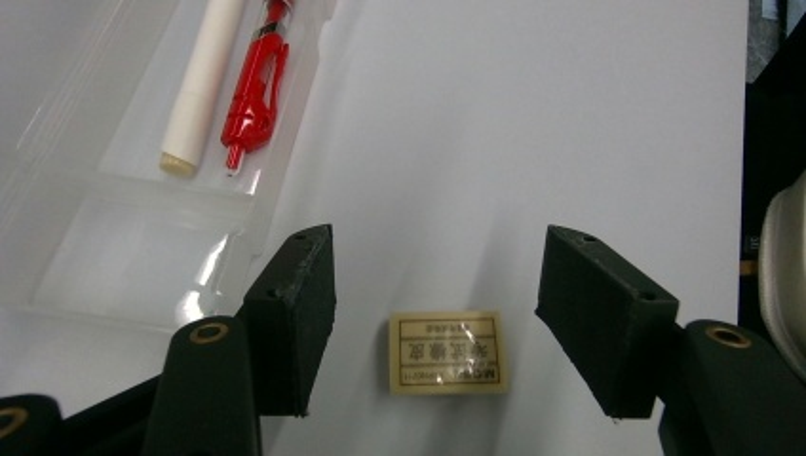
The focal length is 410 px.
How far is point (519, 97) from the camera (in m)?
0.163
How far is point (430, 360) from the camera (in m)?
0.115
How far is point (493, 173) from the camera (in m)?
0.150
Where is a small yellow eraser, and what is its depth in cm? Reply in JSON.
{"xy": [449, 352], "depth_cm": 11.6}
